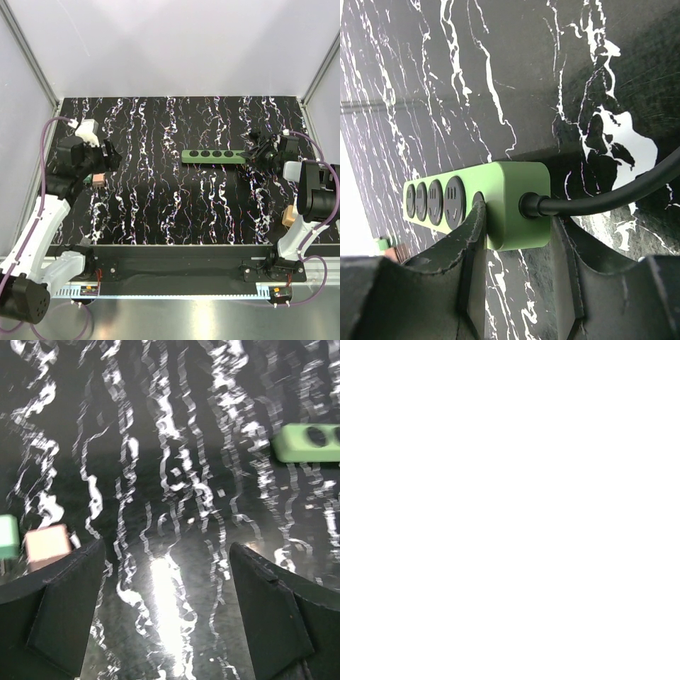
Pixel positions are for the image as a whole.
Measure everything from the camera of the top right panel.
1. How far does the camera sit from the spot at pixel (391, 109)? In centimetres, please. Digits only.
40.6
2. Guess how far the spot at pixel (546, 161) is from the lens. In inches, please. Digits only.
7.0
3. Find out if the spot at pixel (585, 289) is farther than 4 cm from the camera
yes
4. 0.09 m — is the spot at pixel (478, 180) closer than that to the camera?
no
